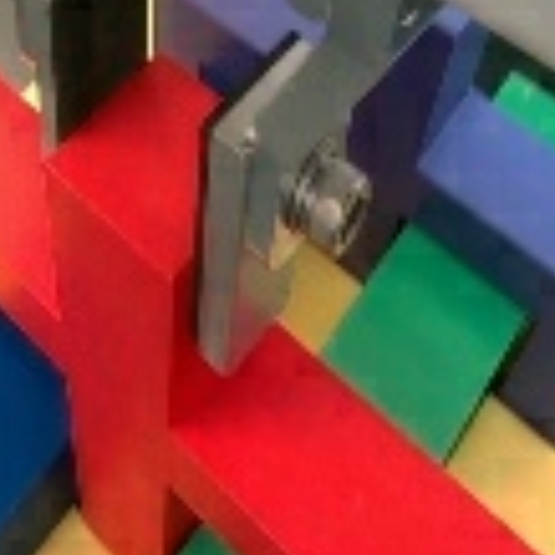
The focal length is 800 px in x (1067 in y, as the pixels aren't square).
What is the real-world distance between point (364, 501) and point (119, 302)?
51 millimetres

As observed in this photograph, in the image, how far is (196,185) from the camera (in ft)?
0.443

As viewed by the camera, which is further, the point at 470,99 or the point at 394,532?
the point at 470,99

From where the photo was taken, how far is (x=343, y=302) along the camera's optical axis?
25.8 cm

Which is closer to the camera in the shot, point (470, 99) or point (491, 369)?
point (491, 369)

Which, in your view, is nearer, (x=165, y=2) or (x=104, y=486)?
(x=104, y=486)

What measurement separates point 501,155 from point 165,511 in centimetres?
12.4

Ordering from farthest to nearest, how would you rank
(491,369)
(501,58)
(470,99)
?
(501,58), (470,99), (491,369)

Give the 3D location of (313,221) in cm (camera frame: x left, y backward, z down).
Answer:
(-0.5, -11.7, -0.6)

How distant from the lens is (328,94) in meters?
0.114

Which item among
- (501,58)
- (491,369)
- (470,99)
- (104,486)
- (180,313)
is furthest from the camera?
(501,58)

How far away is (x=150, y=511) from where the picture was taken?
172 mm

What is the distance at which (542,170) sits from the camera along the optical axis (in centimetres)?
23.5

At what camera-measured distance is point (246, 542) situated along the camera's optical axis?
14.7 centimetres

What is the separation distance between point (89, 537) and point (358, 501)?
0.300ft

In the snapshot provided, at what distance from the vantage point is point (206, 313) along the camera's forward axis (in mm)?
132

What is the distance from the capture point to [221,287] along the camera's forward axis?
12.6cm

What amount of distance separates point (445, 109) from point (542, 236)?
0.117 feet

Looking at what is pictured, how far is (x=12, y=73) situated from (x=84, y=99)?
0.240m

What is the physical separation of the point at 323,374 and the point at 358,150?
9.3 centimetres

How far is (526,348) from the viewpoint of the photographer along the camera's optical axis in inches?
9.28

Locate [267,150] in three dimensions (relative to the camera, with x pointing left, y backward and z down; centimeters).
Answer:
(0.2, -11.1, -1.3)

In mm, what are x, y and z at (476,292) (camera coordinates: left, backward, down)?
(-53, -232, 4)
